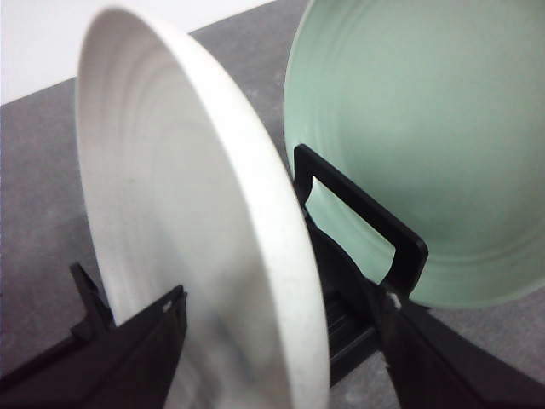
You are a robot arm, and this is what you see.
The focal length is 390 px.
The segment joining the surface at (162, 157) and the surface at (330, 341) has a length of 5 inches.
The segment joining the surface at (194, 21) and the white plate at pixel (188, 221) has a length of 18 inches.
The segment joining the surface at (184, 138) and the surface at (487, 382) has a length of 5 inches.
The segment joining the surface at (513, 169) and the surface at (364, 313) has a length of 4 inches.
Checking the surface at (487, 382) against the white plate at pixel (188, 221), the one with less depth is the surface at (487, 382).
